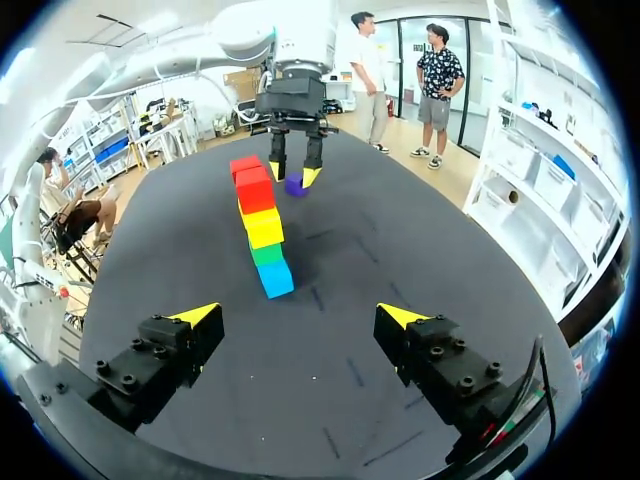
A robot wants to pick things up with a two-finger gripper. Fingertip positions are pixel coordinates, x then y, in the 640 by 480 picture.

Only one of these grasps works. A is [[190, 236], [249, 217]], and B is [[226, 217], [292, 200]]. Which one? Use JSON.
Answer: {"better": "B", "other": "finger_hits_object"}

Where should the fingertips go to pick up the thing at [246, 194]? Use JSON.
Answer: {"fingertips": [[231, 212], [285, 197]]}

